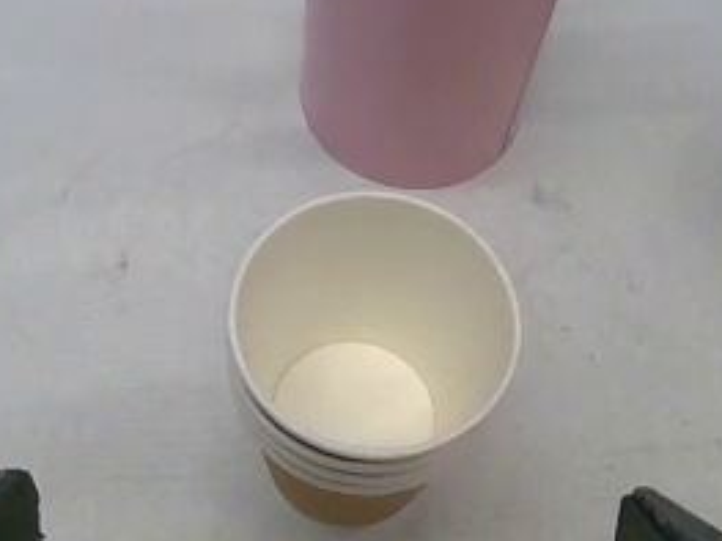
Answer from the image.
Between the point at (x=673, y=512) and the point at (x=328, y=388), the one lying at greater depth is the point at (x=328, y=388).
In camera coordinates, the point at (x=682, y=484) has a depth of 44.0cm.
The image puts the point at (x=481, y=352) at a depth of 34.8cm.
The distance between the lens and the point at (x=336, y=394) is 39.9cm.
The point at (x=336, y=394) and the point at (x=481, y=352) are 7.3cm apart.
